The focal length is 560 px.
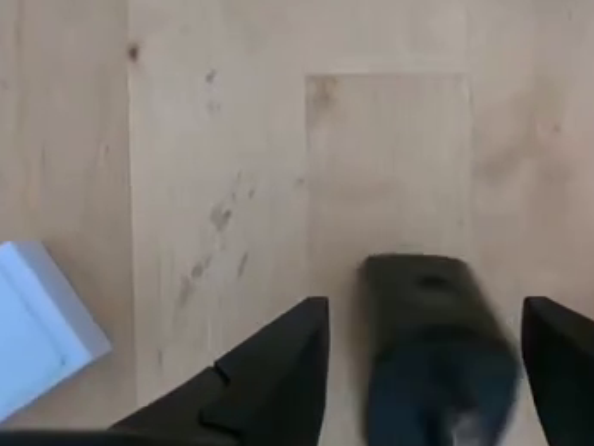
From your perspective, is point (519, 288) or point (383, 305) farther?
point (519, 288)

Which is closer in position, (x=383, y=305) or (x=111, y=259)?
(x=383, y=305)

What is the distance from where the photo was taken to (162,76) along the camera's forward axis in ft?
0.507

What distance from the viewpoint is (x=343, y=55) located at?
15.4 cm

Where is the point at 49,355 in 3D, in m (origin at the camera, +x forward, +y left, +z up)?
(0.139, 0.057, -0.031)

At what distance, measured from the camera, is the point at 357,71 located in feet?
0.504

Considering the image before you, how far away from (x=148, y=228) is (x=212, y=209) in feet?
0.057

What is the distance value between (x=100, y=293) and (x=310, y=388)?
85mm

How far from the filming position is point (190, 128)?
0.154 metres

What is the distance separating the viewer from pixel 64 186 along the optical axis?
0.154 metres

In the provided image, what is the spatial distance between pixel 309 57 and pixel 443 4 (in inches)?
1.62

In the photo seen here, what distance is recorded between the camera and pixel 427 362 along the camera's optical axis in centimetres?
9.9

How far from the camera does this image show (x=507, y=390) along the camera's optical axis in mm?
97

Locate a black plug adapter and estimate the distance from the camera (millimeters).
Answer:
(433,357), 98 millimeters

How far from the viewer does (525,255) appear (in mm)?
153

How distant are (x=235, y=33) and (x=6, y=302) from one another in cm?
8.7

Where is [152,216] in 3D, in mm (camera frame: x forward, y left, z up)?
(154, 38, 2)
